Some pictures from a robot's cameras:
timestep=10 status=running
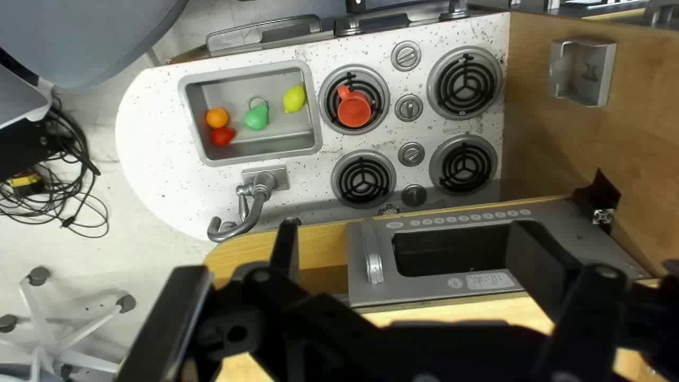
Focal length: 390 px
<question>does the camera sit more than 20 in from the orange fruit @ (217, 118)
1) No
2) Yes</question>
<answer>2)</answer>
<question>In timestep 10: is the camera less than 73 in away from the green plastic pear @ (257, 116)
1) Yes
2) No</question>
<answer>1)</answer>
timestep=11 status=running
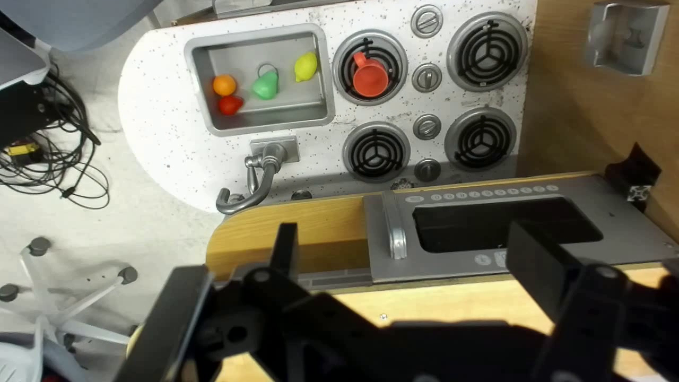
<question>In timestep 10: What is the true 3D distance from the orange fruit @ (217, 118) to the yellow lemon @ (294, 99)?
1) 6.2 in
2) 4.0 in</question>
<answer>1)</answer>
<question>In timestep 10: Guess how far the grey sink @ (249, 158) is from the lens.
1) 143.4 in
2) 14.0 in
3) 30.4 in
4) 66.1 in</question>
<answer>3)</answer>
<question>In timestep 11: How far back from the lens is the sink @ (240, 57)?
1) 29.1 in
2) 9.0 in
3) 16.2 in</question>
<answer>1)</answer>
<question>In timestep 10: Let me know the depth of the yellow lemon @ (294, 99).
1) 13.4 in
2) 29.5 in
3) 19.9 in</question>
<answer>2)</answer>
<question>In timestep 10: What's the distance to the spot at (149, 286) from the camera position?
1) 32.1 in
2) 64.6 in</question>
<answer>2)</answer>
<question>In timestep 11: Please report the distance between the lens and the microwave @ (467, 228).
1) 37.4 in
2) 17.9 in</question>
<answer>2)</answer>
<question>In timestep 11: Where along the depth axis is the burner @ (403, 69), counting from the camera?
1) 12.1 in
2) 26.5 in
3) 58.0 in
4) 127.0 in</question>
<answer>2)</answer>
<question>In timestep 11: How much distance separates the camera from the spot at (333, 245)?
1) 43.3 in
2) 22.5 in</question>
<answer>2)</answer>
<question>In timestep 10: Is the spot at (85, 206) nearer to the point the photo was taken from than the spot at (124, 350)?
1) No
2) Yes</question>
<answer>2)</answer>
